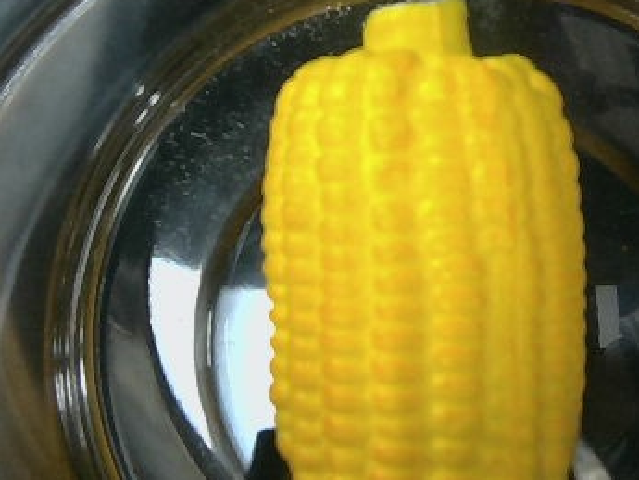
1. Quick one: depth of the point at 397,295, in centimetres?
13.2 cm
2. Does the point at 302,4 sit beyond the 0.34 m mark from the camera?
no
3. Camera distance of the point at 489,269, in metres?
0.130 m
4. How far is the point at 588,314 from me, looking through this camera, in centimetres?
22.0 cm
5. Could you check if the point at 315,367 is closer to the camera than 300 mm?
yes
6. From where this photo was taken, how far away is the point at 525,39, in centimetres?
19.4 cm
